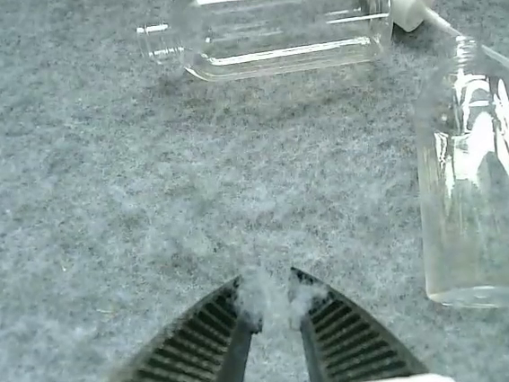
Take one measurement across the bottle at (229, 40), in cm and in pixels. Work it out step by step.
True size ≈ 13.0 cm
Opposite edges: (139, 40), (390, 40)
Size in the image = 390 − 139 = 251 px
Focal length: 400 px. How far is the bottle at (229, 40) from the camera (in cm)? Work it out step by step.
Distance from the camera = focal length × true size / size in the image = 400 × 13.0 / 251 = 20.7 cm
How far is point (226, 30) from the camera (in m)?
0.212
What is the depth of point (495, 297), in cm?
14.5
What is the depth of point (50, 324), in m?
0.162
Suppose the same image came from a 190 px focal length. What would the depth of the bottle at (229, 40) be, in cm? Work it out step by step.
Distance from the camera = focal length × true size / size in the image = 190 × 13.0 / 251 = 9.8 cm
